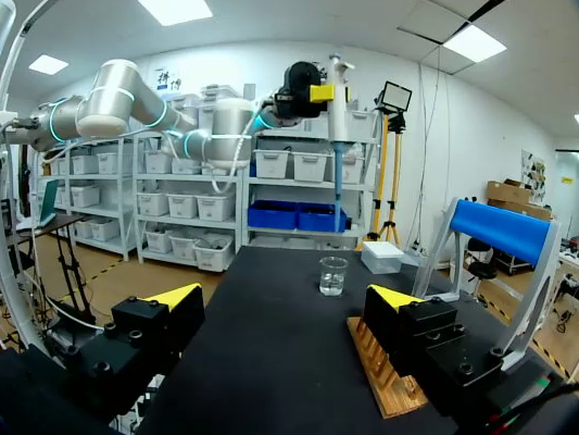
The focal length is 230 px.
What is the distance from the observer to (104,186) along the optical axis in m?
2.435

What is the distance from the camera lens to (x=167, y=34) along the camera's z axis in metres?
1.733

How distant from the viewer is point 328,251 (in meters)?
0.846

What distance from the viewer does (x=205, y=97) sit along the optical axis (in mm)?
1783

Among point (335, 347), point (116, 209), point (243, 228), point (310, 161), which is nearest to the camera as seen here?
point (335, 347)

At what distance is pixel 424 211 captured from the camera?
2519 millimetres

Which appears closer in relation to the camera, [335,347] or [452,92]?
[335,347]

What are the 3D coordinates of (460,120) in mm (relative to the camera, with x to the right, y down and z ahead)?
(2333, -1286, 2268)

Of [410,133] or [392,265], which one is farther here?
[410,133]

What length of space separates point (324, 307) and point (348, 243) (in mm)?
1964

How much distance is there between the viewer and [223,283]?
0.566 metres

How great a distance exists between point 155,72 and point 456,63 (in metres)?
3.911

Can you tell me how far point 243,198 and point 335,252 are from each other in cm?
129.2

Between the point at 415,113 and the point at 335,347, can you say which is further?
the point at 415,113

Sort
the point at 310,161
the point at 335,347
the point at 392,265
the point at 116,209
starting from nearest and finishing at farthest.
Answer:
the point at 335,347 → the point at 392,265 → the point at 310,161 → the point at 116,209

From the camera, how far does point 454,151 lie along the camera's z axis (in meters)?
2.357

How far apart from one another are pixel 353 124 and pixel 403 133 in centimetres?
94.1

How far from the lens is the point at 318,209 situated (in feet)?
7.658

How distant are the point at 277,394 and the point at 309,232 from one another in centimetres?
173.6

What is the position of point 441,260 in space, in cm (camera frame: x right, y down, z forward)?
(203.3, 59.5, 254.6)

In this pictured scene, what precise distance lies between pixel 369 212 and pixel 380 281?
1.921 metres

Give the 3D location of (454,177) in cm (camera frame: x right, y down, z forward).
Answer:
(218.5, -49.6, 242.5)

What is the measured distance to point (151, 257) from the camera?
211.5 cm
